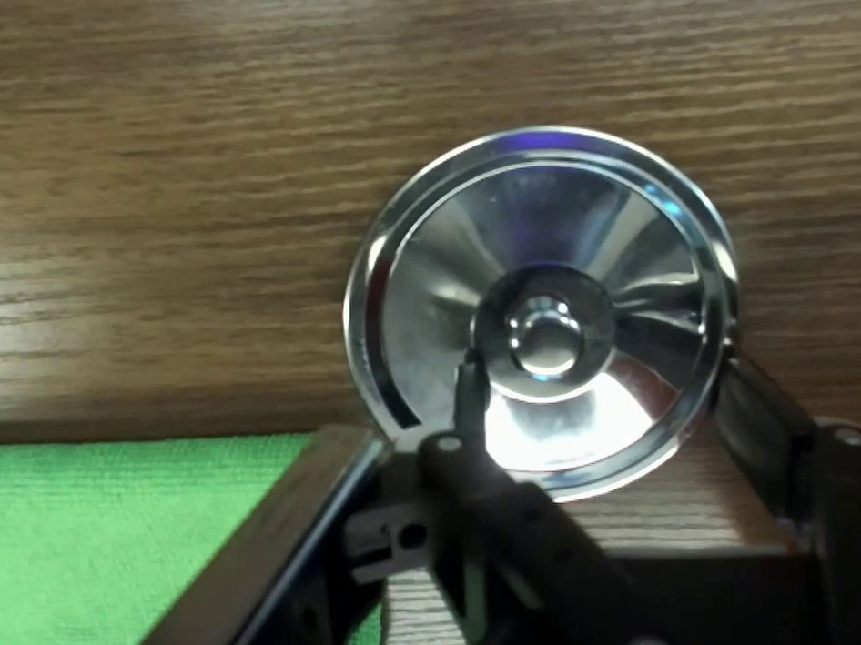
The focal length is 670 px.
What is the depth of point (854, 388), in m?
0.18
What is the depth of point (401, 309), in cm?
16.5
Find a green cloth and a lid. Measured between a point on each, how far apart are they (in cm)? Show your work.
Green cloth: at (74, 530), depth ~ 17.3 cm
Lid: at (547, 256), depth ~ 15.9 cm
Gap in the image plane ~ 14.0 cm
Depth gap = 17.3 - 15.9 = 1.4 cm
Distance = sqrt(gap in the image plane**2 + depth gap**2) = sqrt(14.0**2 + 1.4**2) = 14.1 cm
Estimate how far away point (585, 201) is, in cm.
15.6
